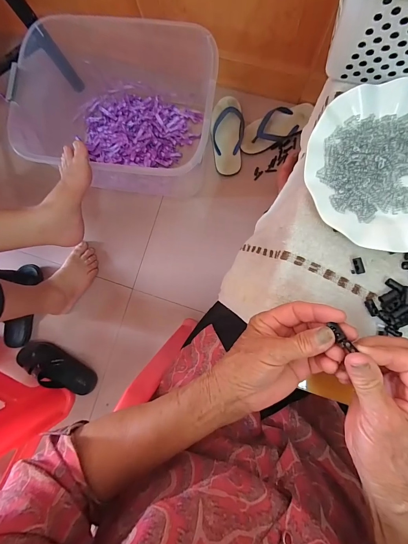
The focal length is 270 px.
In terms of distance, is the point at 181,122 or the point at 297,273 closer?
the point at 297,273

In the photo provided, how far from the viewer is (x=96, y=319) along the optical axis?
839mm

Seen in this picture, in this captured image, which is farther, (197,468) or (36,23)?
(36,23)

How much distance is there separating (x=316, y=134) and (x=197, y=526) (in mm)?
380

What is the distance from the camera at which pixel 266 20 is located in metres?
0.61

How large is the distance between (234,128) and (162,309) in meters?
0.59

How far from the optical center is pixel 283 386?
10.69 inches

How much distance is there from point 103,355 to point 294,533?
70.1cm

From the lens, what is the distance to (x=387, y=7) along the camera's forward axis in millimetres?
231

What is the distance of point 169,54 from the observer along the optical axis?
78.8cm

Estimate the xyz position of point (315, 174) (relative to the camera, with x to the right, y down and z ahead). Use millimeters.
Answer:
(125, -109, 306)

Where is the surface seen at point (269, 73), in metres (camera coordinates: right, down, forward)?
(0.182, -0.550, 0.760)

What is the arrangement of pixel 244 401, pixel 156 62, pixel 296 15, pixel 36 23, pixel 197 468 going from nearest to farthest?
pixel 244 401 → pixel 197 468 → pixel 296 15 → pixel 36 23 → pixel 156 62

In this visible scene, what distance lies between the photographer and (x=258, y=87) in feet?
2.66

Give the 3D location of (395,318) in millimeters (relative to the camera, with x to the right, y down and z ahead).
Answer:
(209, 51, 299)

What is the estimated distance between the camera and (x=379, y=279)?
30.9 centimetres

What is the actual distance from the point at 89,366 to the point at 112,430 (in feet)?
2.02

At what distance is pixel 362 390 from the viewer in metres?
0.22

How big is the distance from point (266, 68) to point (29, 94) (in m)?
0.67

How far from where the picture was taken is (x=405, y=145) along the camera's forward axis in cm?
30.6

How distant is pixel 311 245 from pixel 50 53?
0.88 metres

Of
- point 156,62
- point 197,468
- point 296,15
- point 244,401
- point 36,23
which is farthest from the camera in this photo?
point 156,62

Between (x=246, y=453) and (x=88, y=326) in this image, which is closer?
(x=246, y=453)
